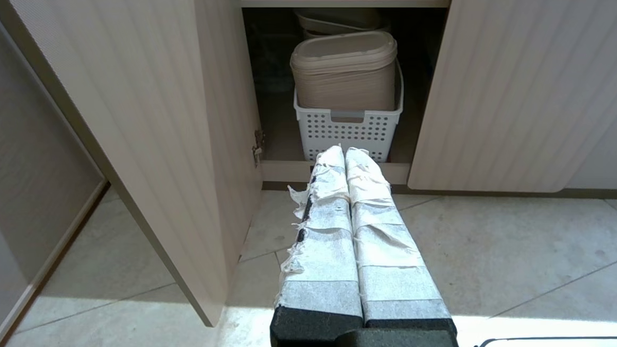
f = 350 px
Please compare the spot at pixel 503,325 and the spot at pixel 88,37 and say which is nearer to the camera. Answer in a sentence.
The spot at pixel 88,37 is in front.
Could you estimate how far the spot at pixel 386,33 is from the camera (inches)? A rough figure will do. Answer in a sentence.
I'd estimate 31 inches.
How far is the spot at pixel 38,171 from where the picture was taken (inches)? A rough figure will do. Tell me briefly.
Approximately 32 inches.
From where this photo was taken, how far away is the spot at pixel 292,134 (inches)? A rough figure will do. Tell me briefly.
Roughly 41 inches.
